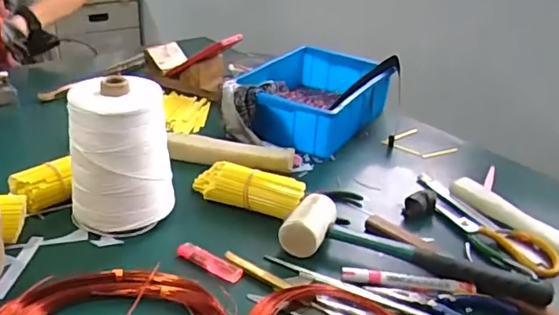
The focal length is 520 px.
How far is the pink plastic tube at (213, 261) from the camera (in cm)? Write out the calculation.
Edges: (178, 246), (240, 278)
True size: about 7.7 cm
Apparent size = sqrt((240 - 178)^2 + (278 - 246)^2) = 70 px
Depth = focal length * true size / apparent size = 520 * 7.7 / 70 = 57.2 cm
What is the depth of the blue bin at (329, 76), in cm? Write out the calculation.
Edges: (235, 80), (390, 80)
True size: about 27.4 cm
Apparent size = 390 - 235 = 155 px
Depth = focal length * true size / apparent size = 520 * 27.4 / 155 = 91.9 cm
